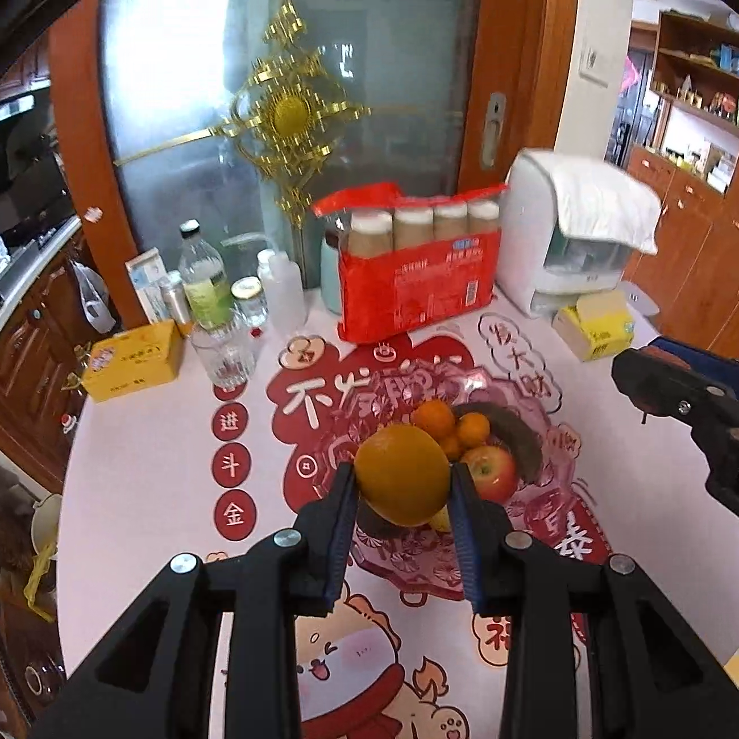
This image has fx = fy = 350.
[request] which direction in depth does the small round orange citrus fruit @ (400, 465) travel to get to the red apple: farther from the camera or closer to it?
[reply] farther
[request] Is a gripper opening of 4 centimetres too small to fit around the small round orange citrus fruit @ (400, 465)? Return a boolean.
[reply] false
[request] Give the horizontal direction the red apple has to move in to be centred in the image.
[reply] left
